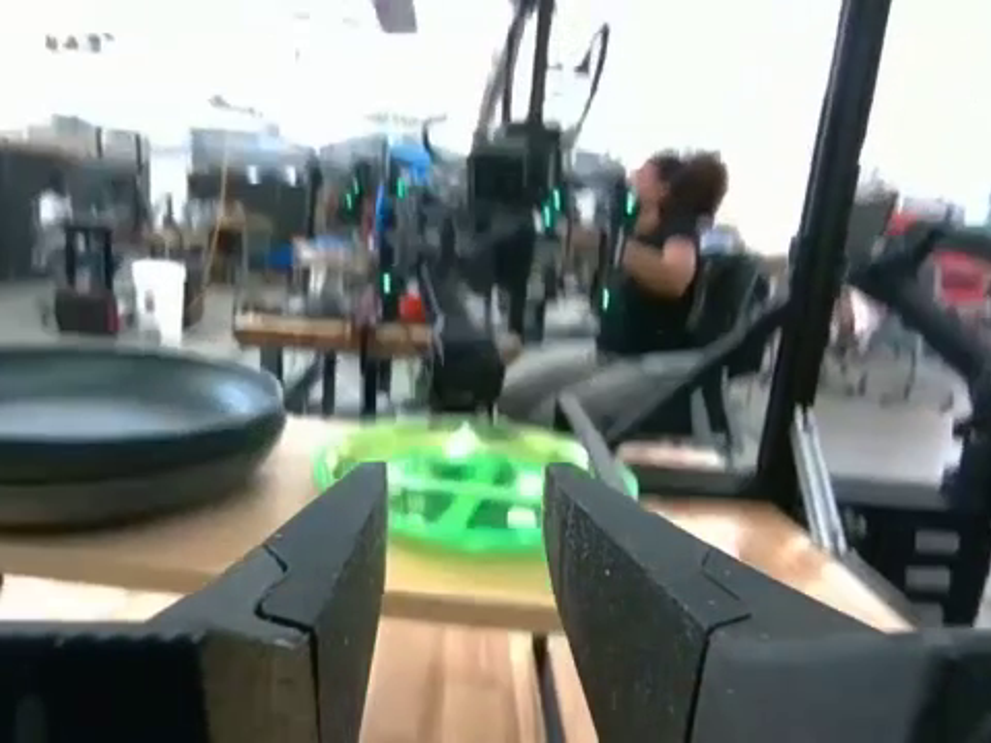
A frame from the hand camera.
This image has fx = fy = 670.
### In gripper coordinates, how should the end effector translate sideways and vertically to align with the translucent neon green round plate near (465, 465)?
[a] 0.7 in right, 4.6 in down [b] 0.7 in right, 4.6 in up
a

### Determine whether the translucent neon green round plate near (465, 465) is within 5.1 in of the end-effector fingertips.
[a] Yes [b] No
b

